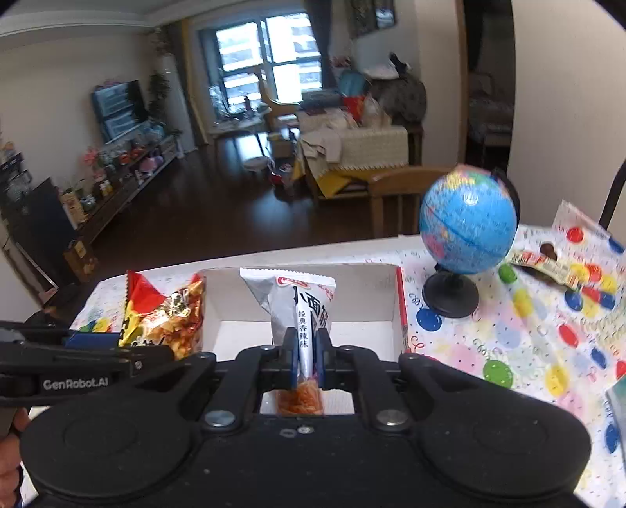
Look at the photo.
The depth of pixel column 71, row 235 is 1.86 m.
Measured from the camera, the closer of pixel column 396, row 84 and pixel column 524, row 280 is pixel column 524, row 280.
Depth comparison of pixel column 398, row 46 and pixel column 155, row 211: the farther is pixel column 155, row 211.
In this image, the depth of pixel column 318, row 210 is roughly 2.20 m.
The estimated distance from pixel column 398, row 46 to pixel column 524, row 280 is 2.20 m.
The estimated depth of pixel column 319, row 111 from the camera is 2.44 m.
